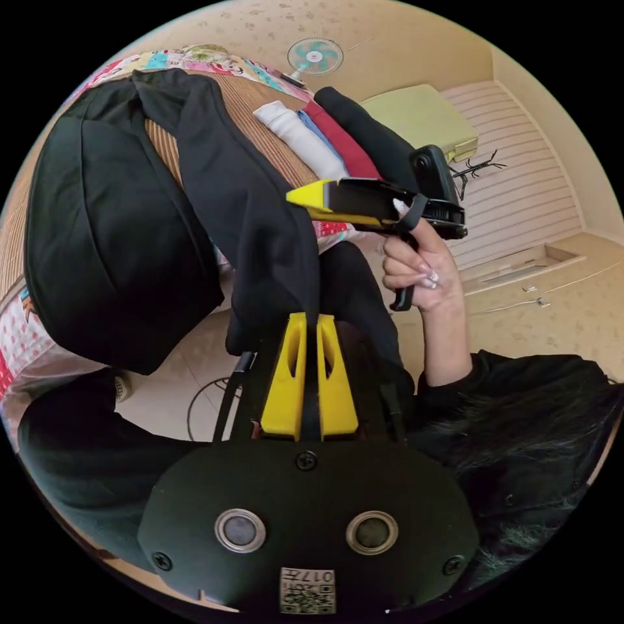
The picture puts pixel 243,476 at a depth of 0.040 m.
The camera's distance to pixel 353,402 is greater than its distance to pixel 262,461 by 0.026 m.
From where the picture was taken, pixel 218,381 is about 0.687 m away.
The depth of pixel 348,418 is 0.064 m.
